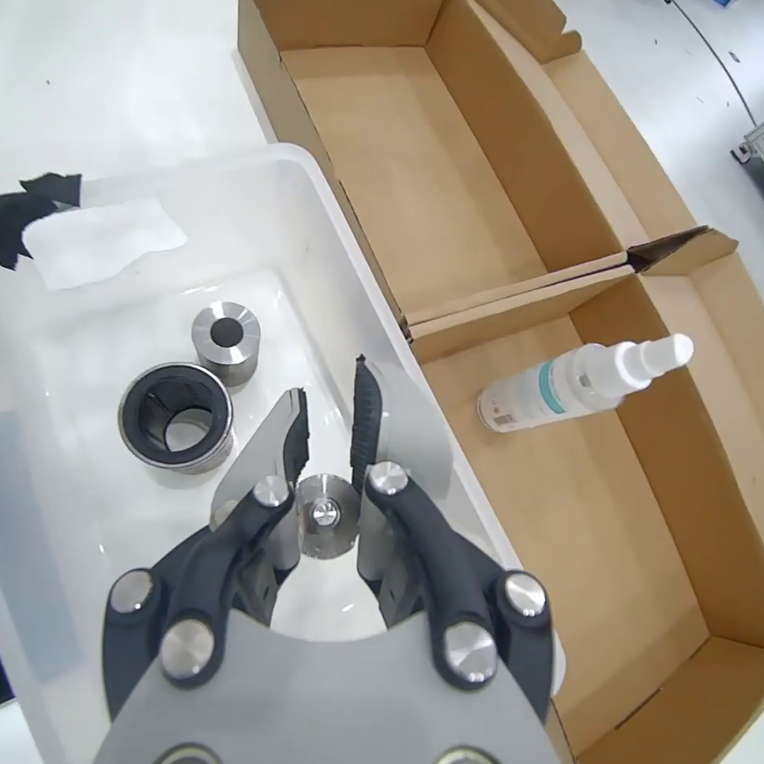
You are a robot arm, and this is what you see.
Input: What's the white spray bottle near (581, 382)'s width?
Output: 3.9 centimetres.
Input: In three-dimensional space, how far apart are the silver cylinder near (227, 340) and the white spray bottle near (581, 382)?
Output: 19.9 centimetres.
